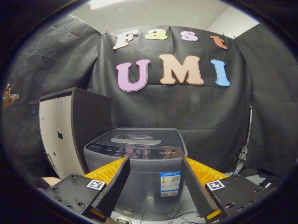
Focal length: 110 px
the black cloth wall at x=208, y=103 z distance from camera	28 inches
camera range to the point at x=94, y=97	18 inches
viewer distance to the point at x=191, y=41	29 inches
